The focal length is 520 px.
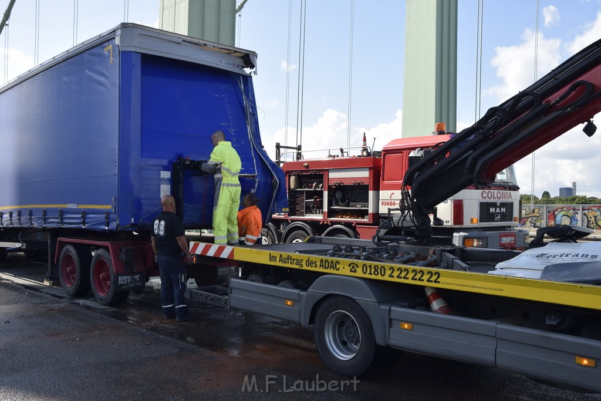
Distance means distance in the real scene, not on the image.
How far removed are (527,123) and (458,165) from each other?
2.92 feet

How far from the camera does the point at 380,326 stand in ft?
14.6

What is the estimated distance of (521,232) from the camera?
10.4 metres

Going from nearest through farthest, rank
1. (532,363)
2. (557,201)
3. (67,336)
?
(532,363) < (67,336) < (557,201)

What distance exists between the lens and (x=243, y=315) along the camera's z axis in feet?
24.2

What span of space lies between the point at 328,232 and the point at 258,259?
609 cm

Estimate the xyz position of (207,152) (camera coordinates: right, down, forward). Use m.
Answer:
(-1.44, -0.74, 8.01)

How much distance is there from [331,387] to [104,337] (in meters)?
3.00

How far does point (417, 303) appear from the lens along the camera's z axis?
4.61 m

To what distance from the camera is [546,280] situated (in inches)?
142

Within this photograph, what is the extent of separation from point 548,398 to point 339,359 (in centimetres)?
180

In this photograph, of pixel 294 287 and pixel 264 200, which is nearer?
pixel 294 287

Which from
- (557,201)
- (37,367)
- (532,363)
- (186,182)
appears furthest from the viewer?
(557,201)

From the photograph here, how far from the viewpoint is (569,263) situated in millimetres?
3846

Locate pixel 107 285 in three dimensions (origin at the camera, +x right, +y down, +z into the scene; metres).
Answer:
(-3.00, 1.31, 8.02)

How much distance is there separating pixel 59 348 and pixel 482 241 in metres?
6.88

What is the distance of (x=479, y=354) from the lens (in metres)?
3.87

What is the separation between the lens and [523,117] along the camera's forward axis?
194 inches

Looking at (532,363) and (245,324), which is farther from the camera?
(245,324)

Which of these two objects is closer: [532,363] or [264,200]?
[532,363]

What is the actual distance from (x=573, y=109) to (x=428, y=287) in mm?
2033

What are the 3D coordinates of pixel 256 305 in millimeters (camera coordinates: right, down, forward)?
(-495, 1168, 5785)

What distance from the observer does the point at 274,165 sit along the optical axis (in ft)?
27.7
